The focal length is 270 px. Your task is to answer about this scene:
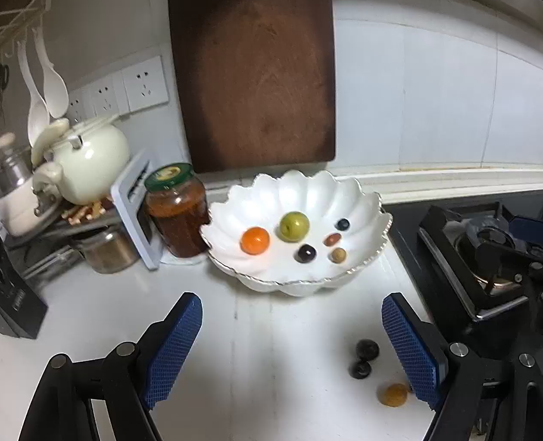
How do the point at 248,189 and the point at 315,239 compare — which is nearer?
the point at 315,239

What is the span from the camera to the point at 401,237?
1.364 feet

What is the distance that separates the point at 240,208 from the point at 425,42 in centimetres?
48.3

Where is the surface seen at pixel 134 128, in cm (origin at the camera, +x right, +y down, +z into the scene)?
(-27.7, -18.2, 45.7)

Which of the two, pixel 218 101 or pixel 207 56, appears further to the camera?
pixel 218 101

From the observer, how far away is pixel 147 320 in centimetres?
34.3

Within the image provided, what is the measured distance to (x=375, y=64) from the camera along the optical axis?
1.295 ft

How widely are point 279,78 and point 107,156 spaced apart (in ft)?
1.015

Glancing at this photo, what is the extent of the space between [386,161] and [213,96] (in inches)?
14.52

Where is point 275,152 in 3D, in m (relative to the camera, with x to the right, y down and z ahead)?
(0.006, -0.122, 0.467)

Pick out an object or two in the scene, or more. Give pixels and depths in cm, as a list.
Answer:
- white scalloped bowl (355, 203): 45.1 cm
- smaller dark berry (360, 368): 24.3 cm
- dark grape (367, 348): 25.2 cm
- yellow fruit (392, 394): 20.5 cm
- jar (176, 212): 38.2 cm
- wooden cutting board (252, 61): 37.4 cm

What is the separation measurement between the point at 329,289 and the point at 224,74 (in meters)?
0.375

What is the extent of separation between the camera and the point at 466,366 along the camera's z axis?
5.6 centimetres

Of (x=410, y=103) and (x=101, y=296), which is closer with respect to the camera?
(x=101, y=296)

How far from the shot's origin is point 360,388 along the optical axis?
235mm

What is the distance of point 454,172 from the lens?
0.507m

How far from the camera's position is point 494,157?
1.607 feet

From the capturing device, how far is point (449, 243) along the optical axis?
1.060 ft
